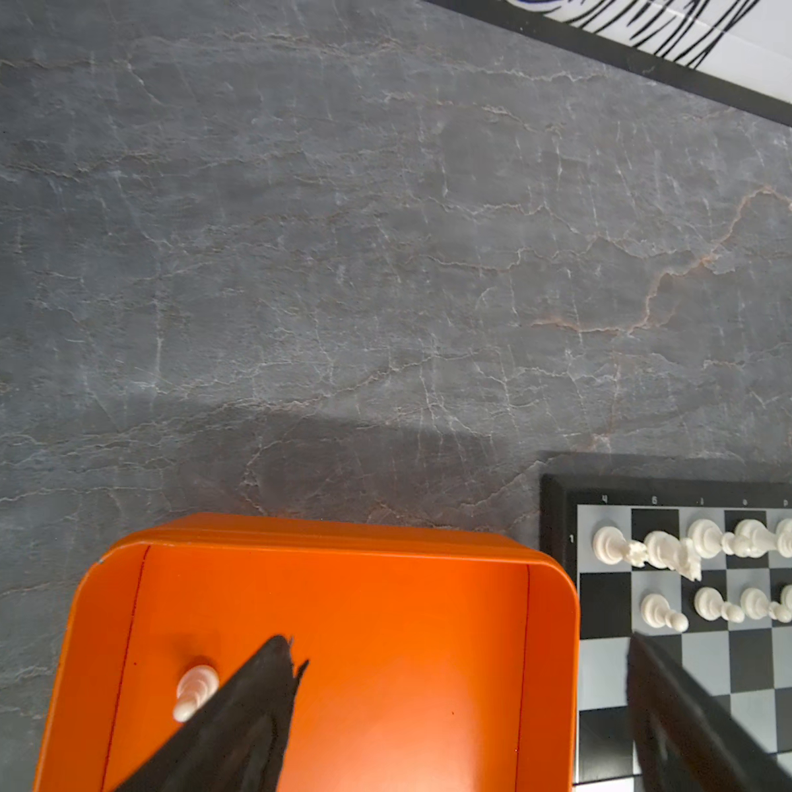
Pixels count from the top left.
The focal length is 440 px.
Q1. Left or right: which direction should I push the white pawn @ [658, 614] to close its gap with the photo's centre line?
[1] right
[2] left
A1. 2

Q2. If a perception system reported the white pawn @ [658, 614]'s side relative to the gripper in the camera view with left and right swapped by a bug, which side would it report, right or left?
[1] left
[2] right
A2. 1

